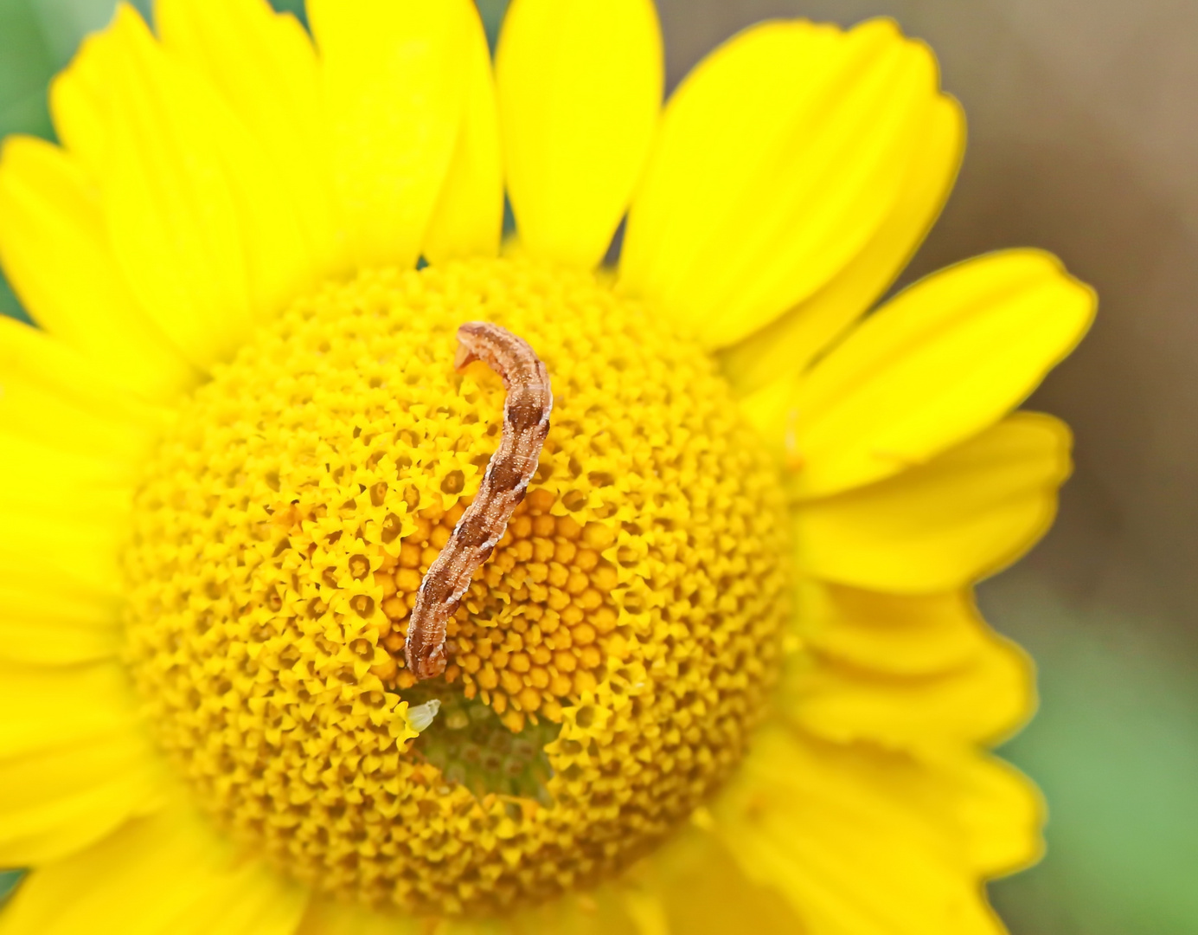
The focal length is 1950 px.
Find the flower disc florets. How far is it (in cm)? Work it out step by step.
Position in the image: (534, 628)
Opposite edges: (132, 667), (784, 513)
Size in the image = sqrt((784 - 132)^2 + (667 - 513)^2) = 670 px
Physical size: about 1.5 cm
Distance = focal length * physical size / size in the image = 1950 * 1.5 / 670 = 4.4 cm
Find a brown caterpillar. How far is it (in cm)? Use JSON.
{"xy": [490, 492], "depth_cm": 4.2}
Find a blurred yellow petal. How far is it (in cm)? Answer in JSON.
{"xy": [184, 193], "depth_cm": 4.6}
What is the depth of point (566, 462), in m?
0.043
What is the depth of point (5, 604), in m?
0.045
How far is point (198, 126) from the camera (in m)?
0.046
